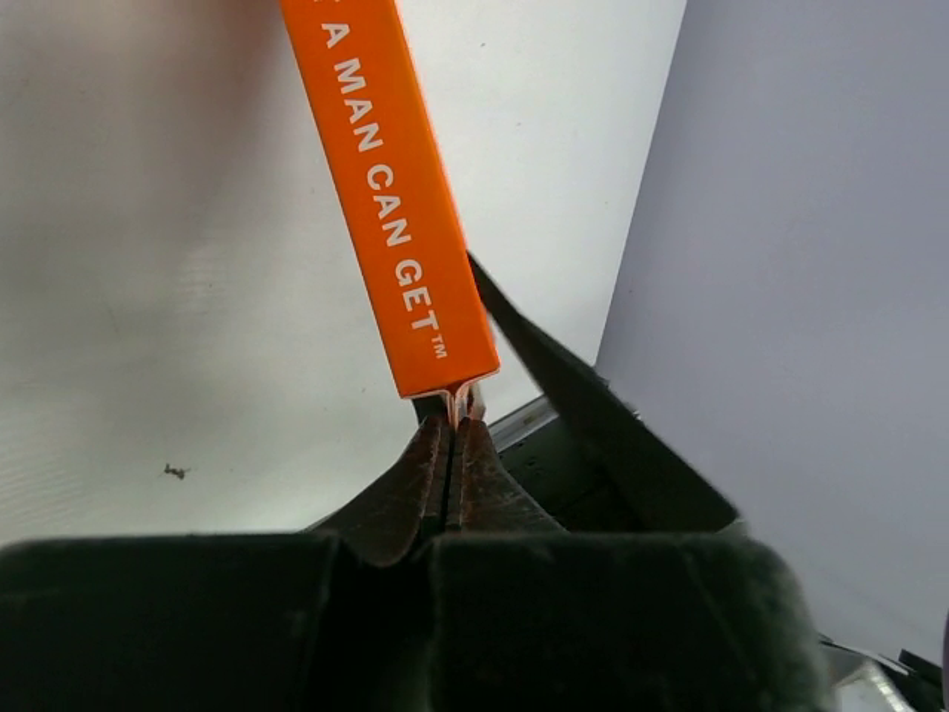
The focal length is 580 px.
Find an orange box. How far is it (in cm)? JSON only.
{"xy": [350, 48], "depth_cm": 13.3}
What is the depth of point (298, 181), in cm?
25.2
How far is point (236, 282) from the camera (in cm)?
24.2
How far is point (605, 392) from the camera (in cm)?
17.1
